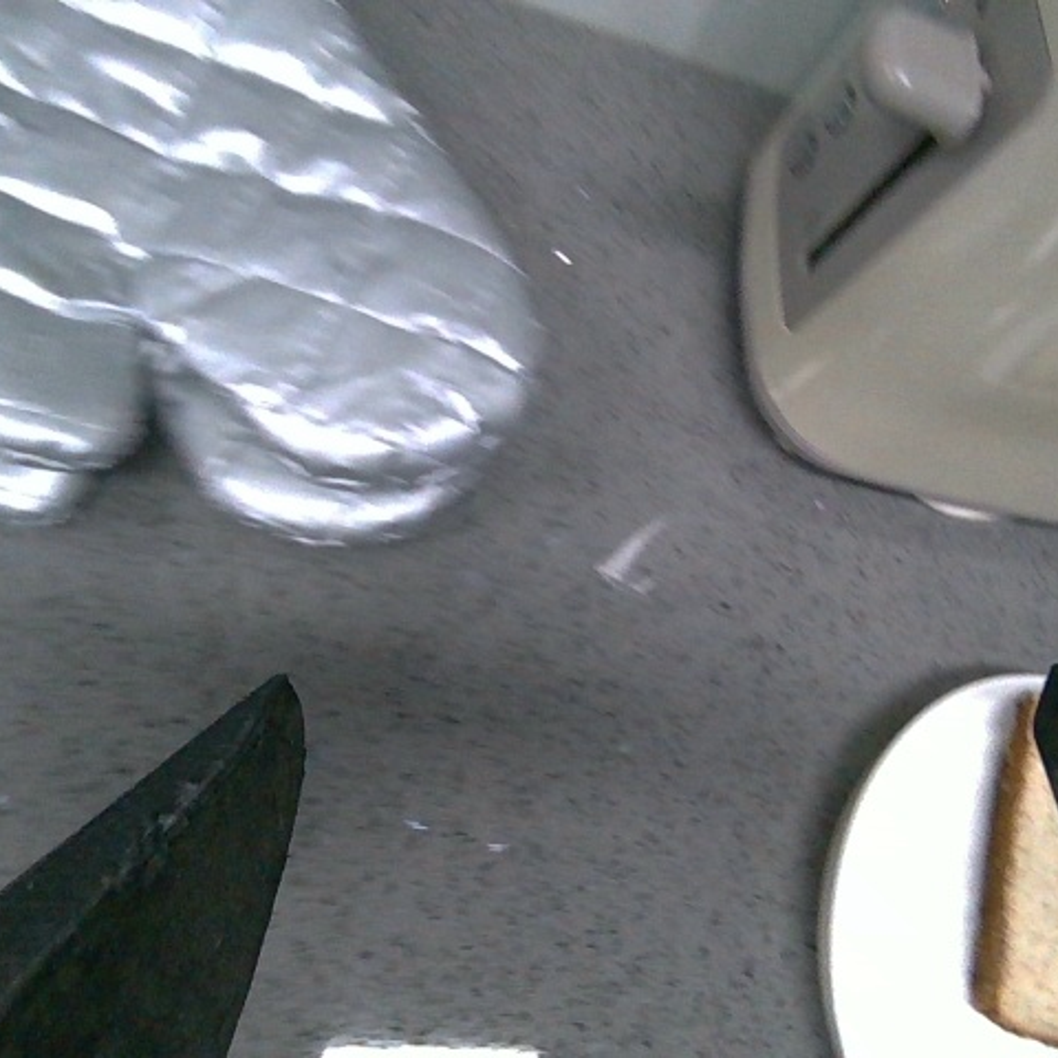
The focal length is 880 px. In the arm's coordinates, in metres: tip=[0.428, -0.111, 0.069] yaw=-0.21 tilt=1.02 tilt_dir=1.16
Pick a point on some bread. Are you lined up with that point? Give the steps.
Bread: at (1050, 990)
Where the gripper would land if lowered vertically: (415, 863)
Offset right in the image ≈ 0.201 m
Offset up in the image ≈ -0.032 m
Image right, in the arm's axes = (cos(yaw), sin(yaw)) = (cos(-0.21), sin(-0.21)) = (0.978, -0.208)
Image up, in the arm's axes = (-sin(yaw), cos(yaw)) = (0.208, 0.978)
Move = offset right * image right + offset up * image up = 0.201 * (0.978, -0.208) + (-0.032) * (0.208, 0.978) = (0.190, -0.073) m
Goal = tip + move = (0.428, -0.111) + (0.190, -0.073) = (0.618, -0.184) m
Length of the move = sqrt(0.190^2 + (-0.073)^2) = 0.204 m
Lined up (within 0.02 m)? 0.204 >= 0.02, so no
